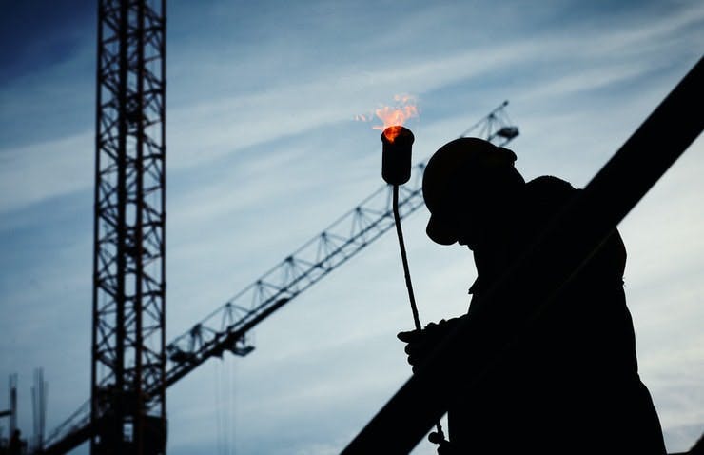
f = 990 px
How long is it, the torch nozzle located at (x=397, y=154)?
~0.13 m.

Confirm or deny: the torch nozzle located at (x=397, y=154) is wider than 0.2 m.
No.

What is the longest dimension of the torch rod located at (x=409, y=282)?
~0.64 m.

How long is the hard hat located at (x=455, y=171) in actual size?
~0.27 m.

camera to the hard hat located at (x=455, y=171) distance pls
~2.45 m.

